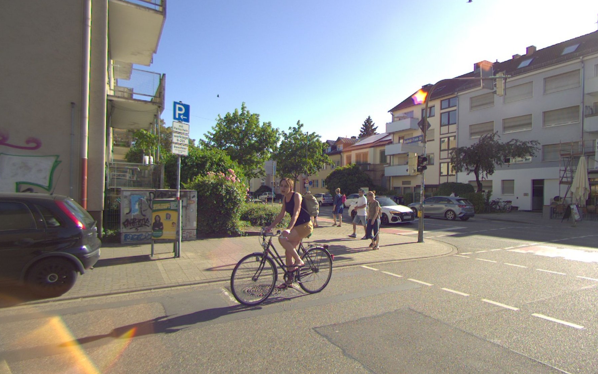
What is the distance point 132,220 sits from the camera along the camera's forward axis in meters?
8.99

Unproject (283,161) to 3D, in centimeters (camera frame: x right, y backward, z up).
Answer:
(-199, -4195, 309)

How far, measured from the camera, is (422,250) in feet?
29.4

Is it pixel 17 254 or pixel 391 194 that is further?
pixel 391 194

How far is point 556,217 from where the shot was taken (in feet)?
68.9

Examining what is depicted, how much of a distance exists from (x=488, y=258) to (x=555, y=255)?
6.61ft

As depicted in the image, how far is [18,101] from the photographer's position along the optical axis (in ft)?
26.5

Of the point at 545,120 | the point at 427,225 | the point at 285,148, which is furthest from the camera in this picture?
the point at 285,148

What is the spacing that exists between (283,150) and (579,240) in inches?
1504

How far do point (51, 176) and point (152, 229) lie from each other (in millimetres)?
3262

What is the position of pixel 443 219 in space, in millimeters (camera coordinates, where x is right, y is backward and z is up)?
(8003, -18076, -1711)

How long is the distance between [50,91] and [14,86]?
0.68 metres

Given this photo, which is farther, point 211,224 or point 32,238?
point 211,224

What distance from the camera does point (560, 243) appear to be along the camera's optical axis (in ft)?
33.4

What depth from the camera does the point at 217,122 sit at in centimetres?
3267

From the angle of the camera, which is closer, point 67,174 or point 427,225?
point 67,174

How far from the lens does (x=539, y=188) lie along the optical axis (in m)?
30.7

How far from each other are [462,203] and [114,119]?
18264mm

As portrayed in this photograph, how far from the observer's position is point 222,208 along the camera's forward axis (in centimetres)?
1035

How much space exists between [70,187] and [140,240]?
2105 millimetres

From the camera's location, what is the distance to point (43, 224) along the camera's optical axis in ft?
16.0

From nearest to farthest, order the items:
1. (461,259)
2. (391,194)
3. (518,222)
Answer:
(461,259) < (518,222) < (391,194)

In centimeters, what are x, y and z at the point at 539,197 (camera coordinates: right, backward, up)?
(2112, -2845, -91)
